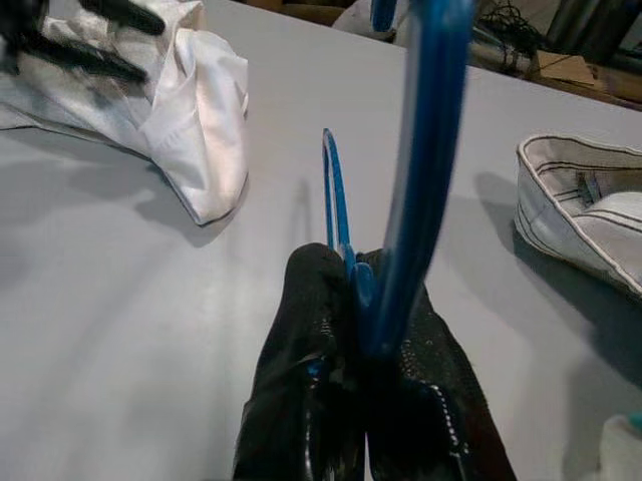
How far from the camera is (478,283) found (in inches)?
10.70

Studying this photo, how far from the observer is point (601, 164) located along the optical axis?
30.0 cm

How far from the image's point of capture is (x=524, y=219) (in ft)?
0.97

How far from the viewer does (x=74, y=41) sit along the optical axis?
0.948 ft

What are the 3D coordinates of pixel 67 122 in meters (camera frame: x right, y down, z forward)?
(-0.191, -0.089, 0.305)

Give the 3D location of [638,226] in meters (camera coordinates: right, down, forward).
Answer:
(0.196, -0.008, 0.248)

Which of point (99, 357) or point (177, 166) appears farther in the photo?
point (177, 166)

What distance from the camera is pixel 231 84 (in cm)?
30.3

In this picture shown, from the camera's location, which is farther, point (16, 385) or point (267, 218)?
point (267, 218)

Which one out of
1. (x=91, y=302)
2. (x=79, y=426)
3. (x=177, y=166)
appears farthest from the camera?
(x=177, y=166)

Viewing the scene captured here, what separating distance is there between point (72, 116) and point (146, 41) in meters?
0.08

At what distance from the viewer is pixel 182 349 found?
8.06 inches

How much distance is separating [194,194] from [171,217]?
0.093 feet

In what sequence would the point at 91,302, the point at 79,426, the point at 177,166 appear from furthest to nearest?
the point at 177,166, the point at 91,302, the point at 79,426

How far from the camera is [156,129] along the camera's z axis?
0.26 m

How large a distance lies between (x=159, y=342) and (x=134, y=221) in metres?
0.10

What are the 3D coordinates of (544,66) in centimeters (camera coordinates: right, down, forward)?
(65.1, -50.5, 116.8)

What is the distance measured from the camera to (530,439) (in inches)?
7.74

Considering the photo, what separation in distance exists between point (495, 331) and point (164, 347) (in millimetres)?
189

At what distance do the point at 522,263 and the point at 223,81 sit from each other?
25.6 centimetres

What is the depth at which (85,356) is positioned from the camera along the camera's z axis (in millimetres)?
194

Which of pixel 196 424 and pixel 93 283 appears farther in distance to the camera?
pixel 93 283

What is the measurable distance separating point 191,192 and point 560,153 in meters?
0.28
